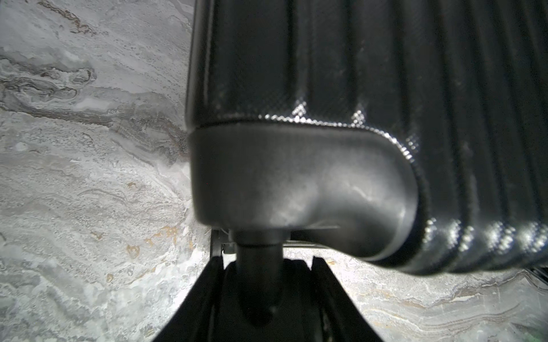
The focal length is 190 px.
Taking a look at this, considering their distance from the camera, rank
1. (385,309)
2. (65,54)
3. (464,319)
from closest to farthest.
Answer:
(65,54), (385,309), (464,319)

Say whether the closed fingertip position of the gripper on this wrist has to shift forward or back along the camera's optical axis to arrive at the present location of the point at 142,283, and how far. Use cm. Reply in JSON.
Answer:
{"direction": "forward", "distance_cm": 13.1}

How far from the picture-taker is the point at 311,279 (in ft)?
0.258

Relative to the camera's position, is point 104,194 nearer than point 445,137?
No

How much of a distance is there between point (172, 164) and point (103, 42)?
0.175m

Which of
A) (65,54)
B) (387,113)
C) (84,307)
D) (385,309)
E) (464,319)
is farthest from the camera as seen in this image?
(464,319)

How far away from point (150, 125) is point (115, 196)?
92 mm

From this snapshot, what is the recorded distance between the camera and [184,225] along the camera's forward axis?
24.5 centimetres

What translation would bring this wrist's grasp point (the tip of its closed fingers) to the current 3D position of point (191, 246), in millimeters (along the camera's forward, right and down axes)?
(149, -102, 47)

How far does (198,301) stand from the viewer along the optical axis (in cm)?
6.6

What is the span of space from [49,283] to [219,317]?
273mm

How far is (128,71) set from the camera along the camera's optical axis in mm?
253

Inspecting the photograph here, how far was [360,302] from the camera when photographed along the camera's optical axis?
0.287m

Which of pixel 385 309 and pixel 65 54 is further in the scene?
pixel 385 309

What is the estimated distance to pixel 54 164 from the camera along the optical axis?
0.222 m

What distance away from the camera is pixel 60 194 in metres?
0.219

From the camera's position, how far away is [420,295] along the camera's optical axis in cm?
31.4

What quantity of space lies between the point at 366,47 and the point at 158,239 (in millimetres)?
272

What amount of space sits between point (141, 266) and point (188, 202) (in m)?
0.086

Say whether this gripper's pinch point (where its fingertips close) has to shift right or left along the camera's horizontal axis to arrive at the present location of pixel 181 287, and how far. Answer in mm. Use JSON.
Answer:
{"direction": "left", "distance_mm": 111}

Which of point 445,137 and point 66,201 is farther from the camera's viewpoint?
point 66,201

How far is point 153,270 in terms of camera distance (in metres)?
0.230

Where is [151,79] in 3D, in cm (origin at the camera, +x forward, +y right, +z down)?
(25.8, -16.2, -10.8)

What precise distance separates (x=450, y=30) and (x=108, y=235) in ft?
1.059

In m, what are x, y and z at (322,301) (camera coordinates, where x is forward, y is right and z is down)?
(0.074, 0.020, 0.049)

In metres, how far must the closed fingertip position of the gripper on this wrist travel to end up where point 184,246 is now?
0.189

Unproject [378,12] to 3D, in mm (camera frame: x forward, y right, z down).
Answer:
(61, 34, -46)
